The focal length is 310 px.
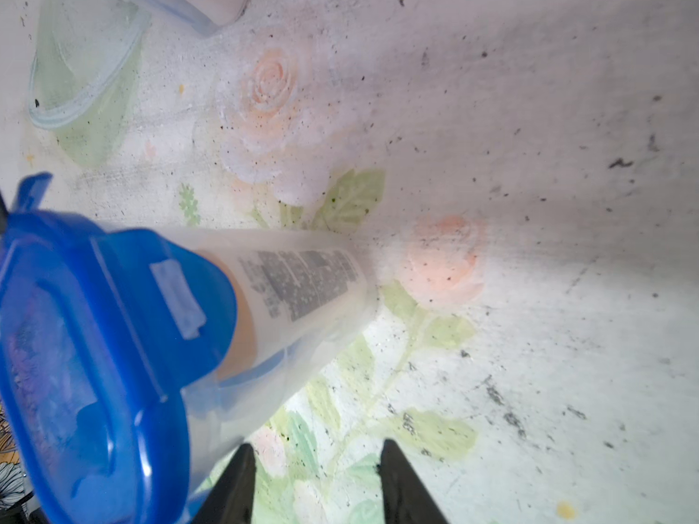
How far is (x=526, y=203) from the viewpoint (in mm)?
163

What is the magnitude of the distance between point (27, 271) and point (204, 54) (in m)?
0.220

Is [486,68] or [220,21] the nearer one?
[486,68]

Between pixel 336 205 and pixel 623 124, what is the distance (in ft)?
0.446

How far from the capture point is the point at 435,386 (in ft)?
0.619

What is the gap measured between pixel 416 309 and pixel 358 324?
1.39 inches

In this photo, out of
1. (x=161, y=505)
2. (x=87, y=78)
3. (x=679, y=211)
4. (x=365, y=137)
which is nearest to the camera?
(x=161, y=505)

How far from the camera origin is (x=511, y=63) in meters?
0.160

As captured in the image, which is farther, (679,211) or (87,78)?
(87,78)

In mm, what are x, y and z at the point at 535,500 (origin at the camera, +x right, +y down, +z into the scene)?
(99, 120, 174)

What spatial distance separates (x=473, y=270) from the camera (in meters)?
0.175

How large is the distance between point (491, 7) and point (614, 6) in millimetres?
47

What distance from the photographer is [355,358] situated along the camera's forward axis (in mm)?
208

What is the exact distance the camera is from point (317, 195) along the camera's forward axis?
20.6 centimetres

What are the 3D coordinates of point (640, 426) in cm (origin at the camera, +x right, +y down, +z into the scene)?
(13.1, 7.0, 15.4)

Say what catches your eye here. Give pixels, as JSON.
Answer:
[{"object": "empty clear cup", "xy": [85, 73]}, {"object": "white printed bottle", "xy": [304, 280]}]

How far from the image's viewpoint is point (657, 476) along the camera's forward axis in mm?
154

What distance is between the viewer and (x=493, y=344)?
17.4 centimetres
